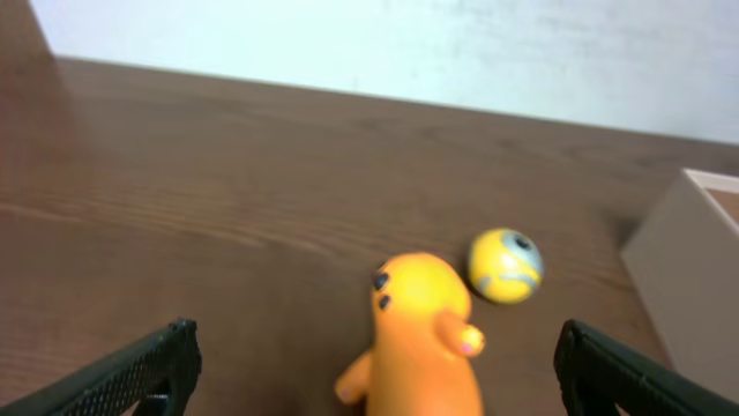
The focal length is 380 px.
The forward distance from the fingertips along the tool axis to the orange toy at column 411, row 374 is 67 millimeters.
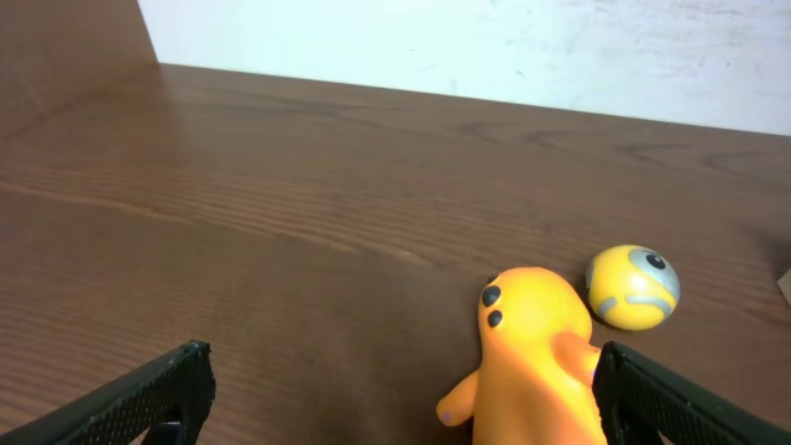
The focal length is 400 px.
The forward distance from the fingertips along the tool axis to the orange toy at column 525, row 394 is 63 millimeters.
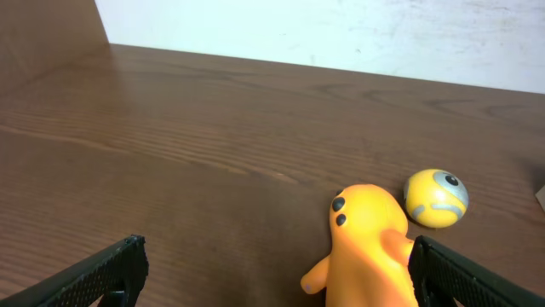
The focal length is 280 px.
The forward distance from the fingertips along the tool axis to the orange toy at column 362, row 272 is 63 millimeters.
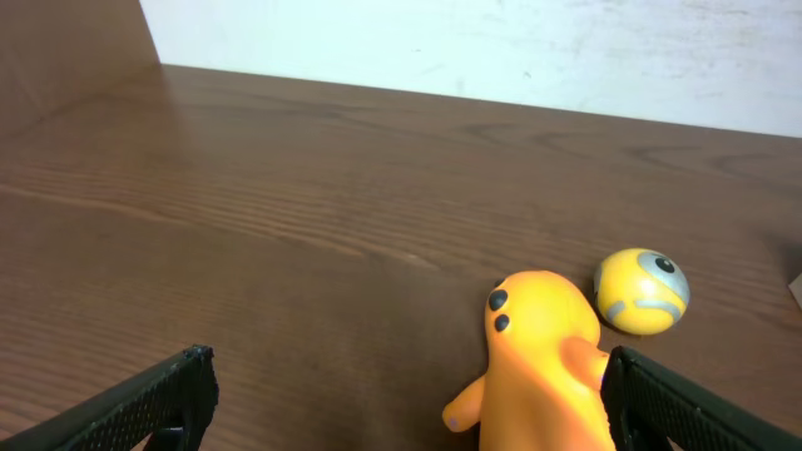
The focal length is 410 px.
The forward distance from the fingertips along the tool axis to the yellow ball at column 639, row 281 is 143 millimeters.
